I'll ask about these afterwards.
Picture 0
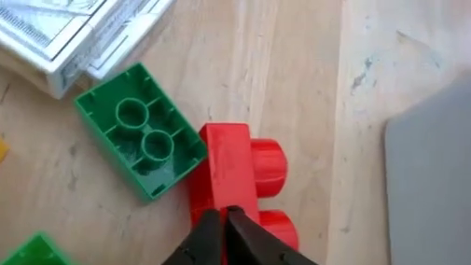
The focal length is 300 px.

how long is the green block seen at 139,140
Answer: 0.040 meters
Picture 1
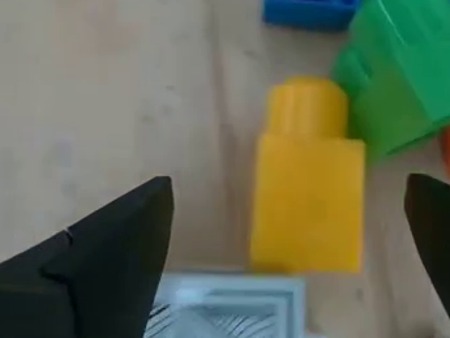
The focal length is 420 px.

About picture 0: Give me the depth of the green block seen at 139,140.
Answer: 0.099 meters
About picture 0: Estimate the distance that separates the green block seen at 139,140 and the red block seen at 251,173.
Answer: 0.039 meters
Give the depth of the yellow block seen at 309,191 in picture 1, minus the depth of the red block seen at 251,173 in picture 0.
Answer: 0.023 meters
